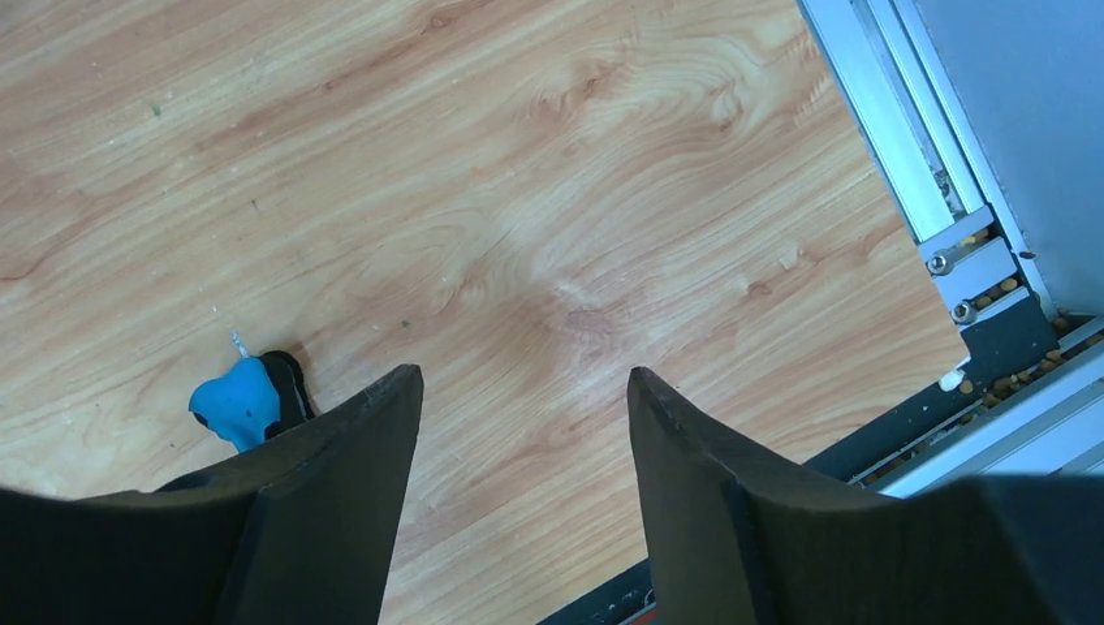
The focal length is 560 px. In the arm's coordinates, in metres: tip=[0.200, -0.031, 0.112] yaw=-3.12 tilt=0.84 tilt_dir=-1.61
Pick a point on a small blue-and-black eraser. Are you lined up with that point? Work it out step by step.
Small blue-and-black eraser: pixel (241, 401)
Going straight down, the gripper lands at: (516, 347)
Error right in the picture ≈ -0.110 m
Error up in the picture ≈ -0.020 m
Picture right, in the arm's axes = (cos(yaw), sin(yaw)) = (cos(-3.12), sin(-3.12)) = (-1.000, -0.022)
Picture up, in the arm's axes = (-sin(yaw), cos(yaw)) = (0.022, -1.000)
Move = error right · picture right + error up · picture up = -0.110 · (-1.000, -0.022) + (-0.020) · (0.022, -1.000) = (0.110, 0.022) m
Goal = tip + move = (0.200, -0.031) + (0.110, 0.022) = (0.310, -0.009) m
Distance to move = √(0.110² + 0.022²) = 0.112 m
Lined up (within 0.02 m)? 0.112 ≥ 0.02, so no
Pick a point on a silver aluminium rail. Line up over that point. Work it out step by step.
Silver aluminium rail: pixel (911, 156)
Going straight down, the gripper lands at: (516, 347)
Error right in the picture ≈ 0.197 m
Error up in the picture ≈ 0.094 m
Picture right, in the arm's axes = (cos(yaw), sin(yaw)) = (cos(-3.12), sin(-3.12)) = (-1.000, -0.022)
Picture up, in the arm's axes = (-sin(yaw), cos(yaw)) = (0.022, -1.000)
Move = error right · picture right + error up · picture up = 0.197 · (-1.000, -0.022) + 0.094 · (0.022, -1.000) = (-0.195, -0.098) m
Goal = tip + move = (0.200, -0.031) + (-0.195, -0.098) = (0.005, -0.129) m
Distance to move = √((-0.195)² + (-0.098)²) = 0.218 m
Lined up to begin with (within 0.02 m)? 0.218 ≥ 0.02, so no
